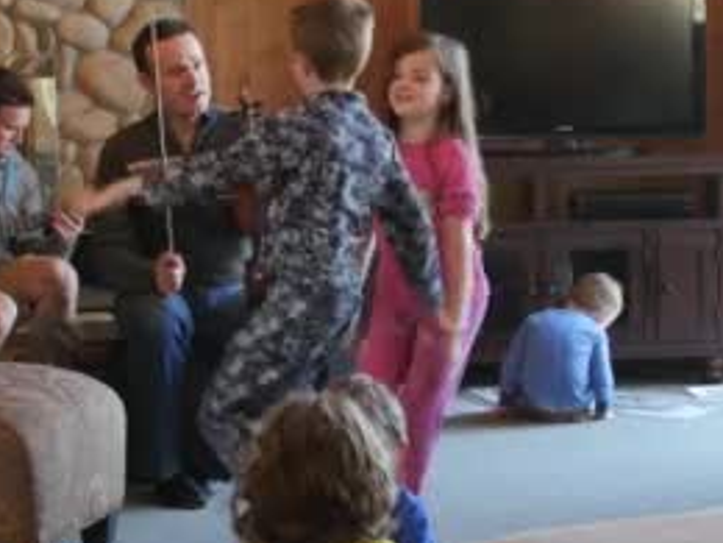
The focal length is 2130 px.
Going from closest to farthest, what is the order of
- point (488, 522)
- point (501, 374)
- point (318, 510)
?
point (318, 510), point (488, 522), point (501, 374)

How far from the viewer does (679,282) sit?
6.99 m

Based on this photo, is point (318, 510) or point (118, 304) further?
point (118, 304)

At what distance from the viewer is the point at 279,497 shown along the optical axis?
8.27 ft

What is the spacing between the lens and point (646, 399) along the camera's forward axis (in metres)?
6.62

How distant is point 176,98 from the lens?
5418mm

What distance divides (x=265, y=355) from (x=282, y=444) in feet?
5.51

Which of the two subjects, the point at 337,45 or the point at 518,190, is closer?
the point at 337,45

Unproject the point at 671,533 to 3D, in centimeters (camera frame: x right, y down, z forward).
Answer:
(43, 37, 297)

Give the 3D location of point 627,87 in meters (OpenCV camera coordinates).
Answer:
(0.89, -0.62, 7.16)

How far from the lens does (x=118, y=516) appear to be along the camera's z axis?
16.3ft

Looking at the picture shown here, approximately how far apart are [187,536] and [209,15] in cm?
276

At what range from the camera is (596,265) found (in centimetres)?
708

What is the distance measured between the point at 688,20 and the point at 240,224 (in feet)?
7.77

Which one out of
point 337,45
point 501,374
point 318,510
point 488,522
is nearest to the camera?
point 318,510

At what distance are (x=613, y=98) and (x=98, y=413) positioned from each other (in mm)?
3071

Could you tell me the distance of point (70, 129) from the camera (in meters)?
6.91

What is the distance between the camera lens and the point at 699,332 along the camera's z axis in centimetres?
699

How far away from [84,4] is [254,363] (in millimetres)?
2968

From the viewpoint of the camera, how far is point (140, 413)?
17.0ft

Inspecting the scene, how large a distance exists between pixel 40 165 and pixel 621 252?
191 centimetres

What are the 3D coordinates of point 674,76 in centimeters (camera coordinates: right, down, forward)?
(105, -66, 716)

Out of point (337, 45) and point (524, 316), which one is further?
point (524, 316)
